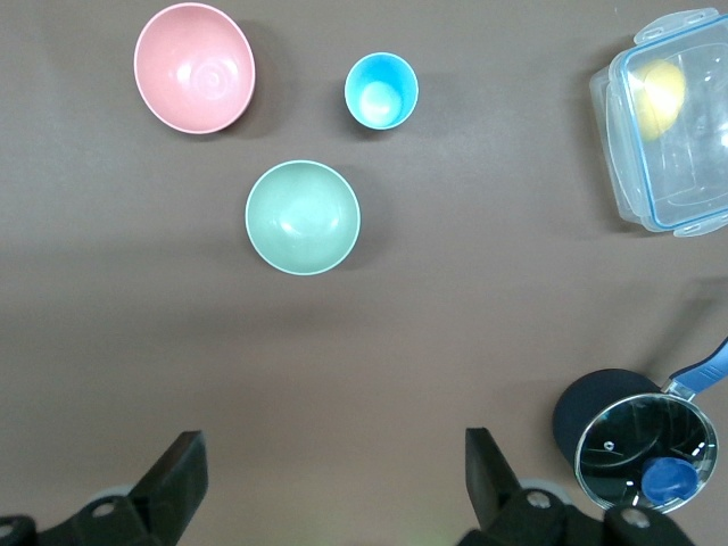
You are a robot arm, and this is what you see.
[INFO] the blue bowl at (380, 90) depth (from camera) (m): 0.530
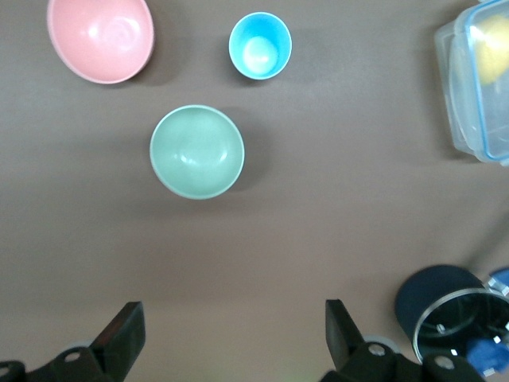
[INFO] the green bowl at (196, 145) depth (from camera) (m): 0.479
